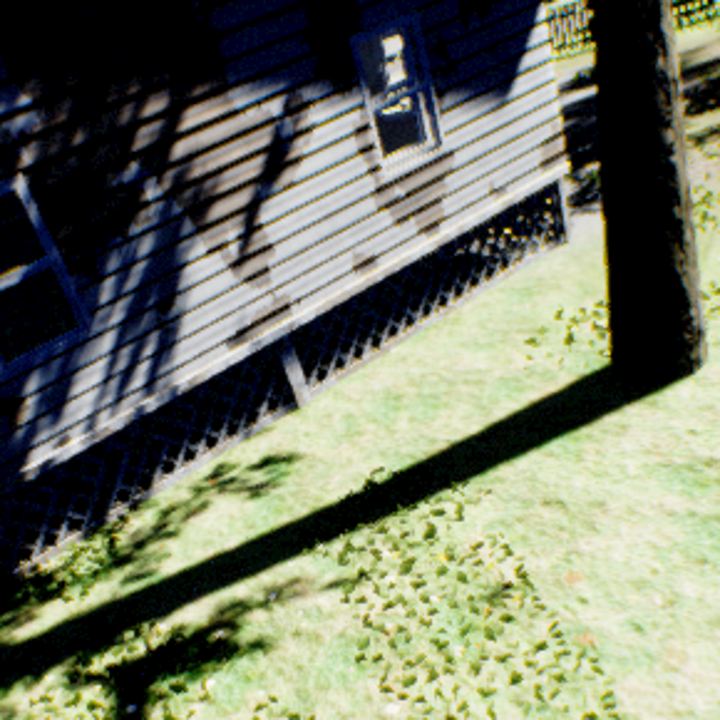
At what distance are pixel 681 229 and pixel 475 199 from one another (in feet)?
12.7

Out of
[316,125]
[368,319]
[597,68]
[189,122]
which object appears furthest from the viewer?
[368,319]

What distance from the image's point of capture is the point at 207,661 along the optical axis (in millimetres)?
5990

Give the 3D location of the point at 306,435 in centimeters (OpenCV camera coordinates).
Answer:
(-63, 91, 905)

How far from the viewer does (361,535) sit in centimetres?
701

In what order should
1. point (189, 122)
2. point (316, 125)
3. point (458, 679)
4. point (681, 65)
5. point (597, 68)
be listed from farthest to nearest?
point (681, 65) → point (316, 125) → point (189, 122) → point (597, 68) → point (458, 679)

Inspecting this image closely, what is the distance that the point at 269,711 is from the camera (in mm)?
5287

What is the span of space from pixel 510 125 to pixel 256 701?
8.30 m

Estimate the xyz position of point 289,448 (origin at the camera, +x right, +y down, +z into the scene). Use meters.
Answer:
(-0.82, 1.04, 8.90)

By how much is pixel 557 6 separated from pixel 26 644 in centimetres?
3996

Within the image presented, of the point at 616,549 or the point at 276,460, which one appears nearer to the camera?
the point at 616,549

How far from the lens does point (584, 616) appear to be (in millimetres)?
5433

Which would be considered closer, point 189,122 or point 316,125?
point 189,122

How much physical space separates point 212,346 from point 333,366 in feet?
5.85

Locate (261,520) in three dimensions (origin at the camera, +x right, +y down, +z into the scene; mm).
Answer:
(-986, 1618, 7684)

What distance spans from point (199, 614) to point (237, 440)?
3023mm

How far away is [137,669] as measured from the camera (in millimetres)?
6118

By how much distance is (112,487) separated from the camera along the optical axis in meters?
9.23

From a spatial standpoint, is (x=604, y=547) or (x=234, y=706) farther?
(x=604, y=547)

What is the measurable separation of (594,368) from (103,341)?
16.8 ft

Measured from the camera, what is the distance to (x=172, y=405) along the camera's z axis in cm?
879

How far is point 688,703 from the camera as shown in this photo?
4592mm

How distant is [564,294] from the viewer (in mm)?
10601
